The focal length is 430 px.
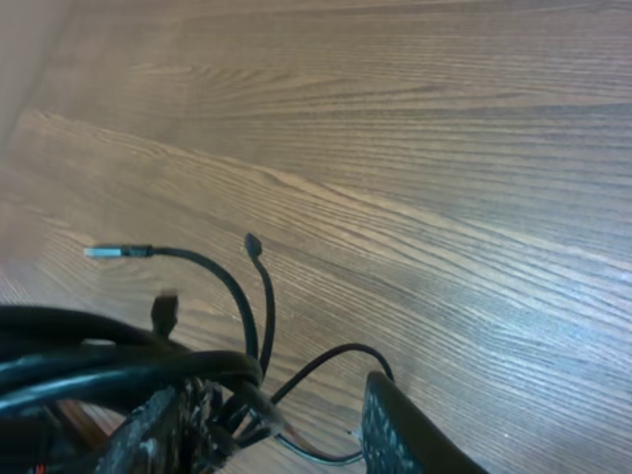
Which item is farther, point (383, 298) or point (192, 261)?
point (192, 261)

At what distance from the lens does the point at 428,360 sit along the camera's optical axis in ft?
1.11

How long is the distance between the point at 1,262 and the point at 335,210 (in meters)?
0.62

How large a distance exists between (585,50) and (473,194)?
0.476 feet

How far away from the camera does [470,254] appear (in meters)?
0.35

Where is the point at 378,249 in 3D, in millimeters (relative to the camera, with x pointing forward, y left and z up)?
(385, -55, -11)

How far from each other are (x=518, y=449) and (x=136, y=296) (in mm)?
424

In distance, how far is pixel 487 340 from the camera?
32.3 centimetres

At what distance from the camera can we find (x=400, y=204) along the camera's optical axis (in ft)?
1.27

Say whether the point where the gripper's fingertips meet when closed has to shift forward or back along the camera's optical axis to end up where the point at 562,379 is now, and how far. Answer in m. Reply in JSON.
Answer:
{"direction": "forward", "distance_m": 0.201}

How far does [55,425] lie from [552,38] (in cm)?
63.5

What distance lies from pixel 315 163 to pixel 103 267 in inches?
12.93

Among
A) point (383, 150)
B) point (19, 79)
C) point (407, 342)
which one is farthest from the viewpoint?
point (19, 79)

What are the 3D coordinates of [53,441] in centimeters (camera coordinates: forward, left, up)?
(46.0, 29.5, -23.0)

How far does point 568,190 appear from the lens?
33.0cm

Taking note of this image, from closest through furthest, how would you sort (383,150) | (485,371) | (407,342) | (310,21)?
(485,371), (407,342), (383,150), (310,21)

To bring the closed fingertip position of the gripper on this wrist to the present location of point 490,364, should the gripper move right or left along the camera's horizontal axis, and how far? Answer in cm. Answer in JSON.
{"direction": "right", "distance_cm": 13.2}

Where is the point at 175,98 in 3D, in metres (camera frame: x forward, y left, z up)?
(0.599, 0.201, 0.199)

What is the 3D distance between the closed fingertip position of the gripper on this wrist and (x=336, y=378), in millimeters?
287

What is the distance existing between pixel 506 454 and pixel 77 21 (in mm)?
1021

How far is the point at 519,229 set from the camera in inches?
13.26

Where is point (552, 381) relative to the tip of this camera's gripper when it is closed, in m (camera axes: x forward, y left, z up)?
(0.203, -0.165, -0.063)

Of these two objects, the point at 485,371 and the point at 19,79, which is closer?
the point at 485,371

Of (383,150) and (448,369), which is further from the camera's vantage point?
(383,150)

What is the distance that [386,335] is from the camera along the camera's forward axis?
1.177ft

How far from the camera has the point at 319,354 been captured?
38.1 centimetres

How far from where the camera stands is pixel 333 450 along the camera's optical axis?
0.35m
